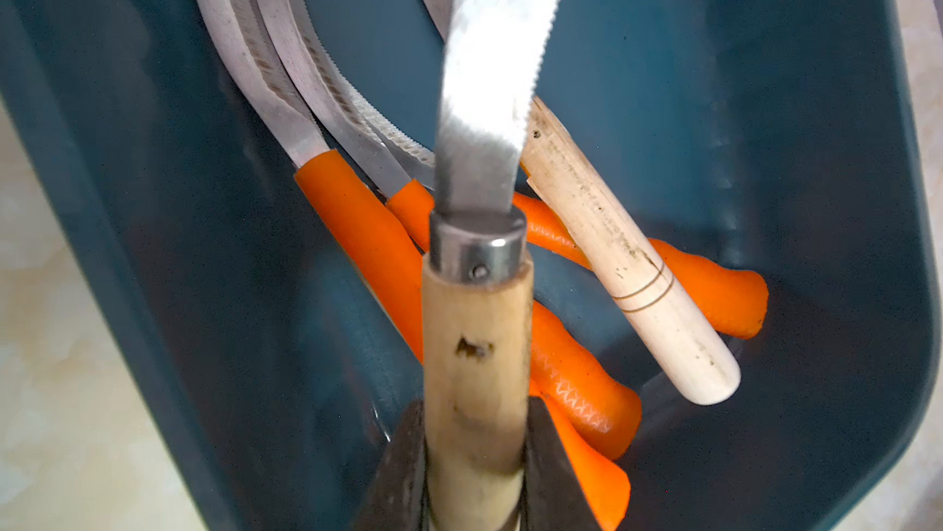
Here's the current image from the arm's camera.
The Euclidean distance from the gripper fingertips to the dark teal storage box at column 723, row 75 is 198 mm.
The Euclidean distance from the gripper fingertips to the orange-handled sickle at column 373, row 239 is 60 mm.
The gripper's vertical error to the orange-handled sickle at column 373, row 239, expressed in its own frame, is 26 mm up.
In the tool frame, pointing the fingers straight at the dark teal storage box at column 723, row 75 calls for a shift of 131 mm to the right and 63 mm up.
